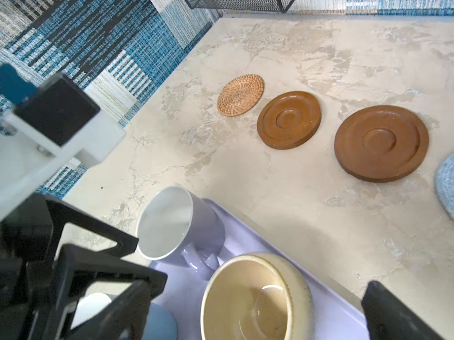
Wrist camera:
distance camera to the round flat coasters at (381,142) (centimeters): 30
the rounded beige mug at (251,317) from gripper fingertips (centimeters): 19
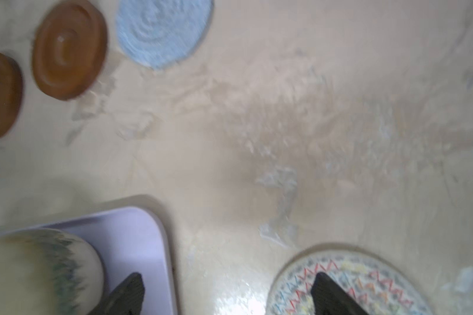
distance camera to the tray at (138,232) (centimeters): 19
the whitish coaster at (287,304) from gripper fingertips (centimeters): 8
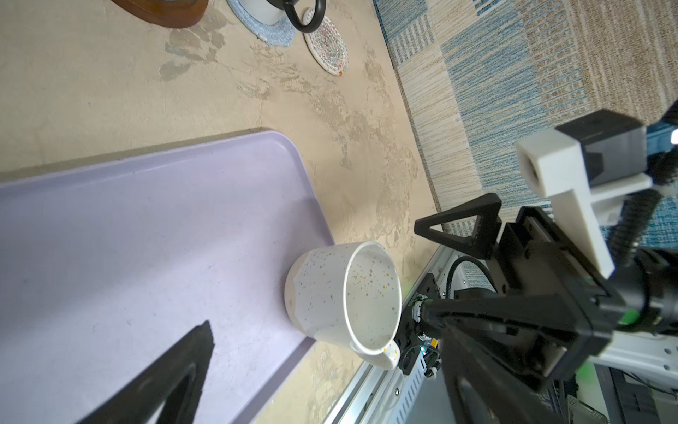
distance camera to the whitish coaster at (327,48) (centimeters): 40
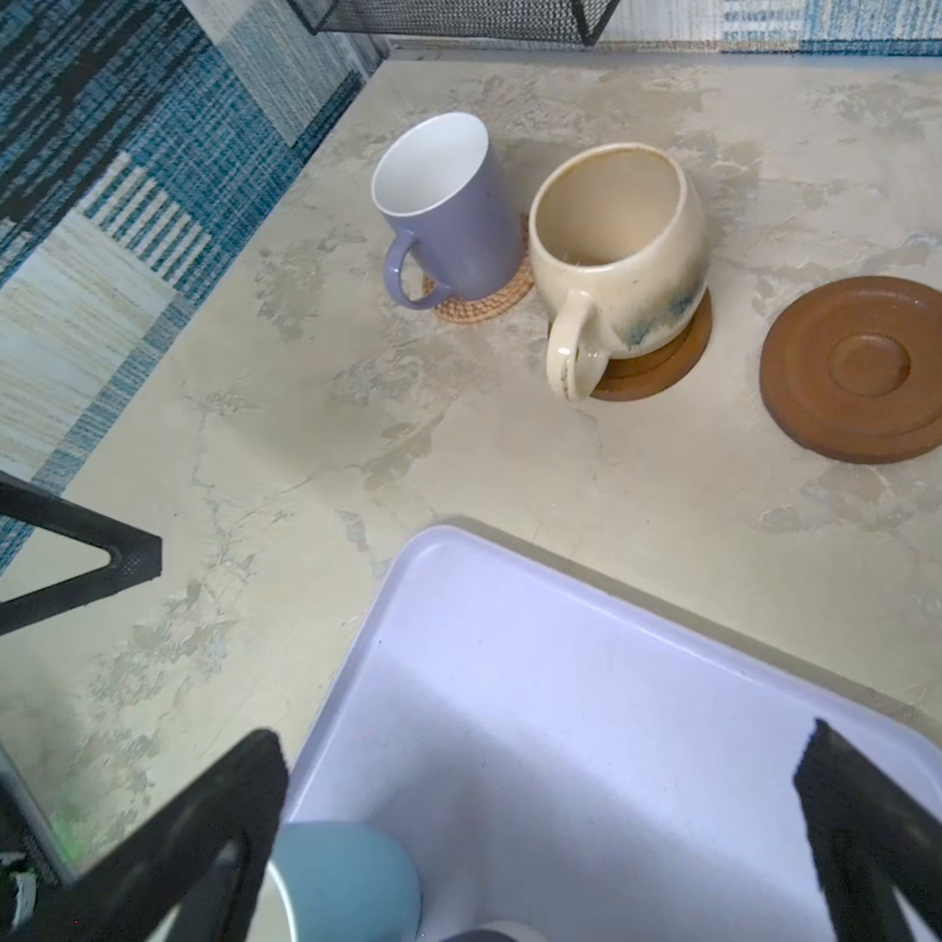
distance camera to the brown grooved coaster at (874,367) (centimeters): 30
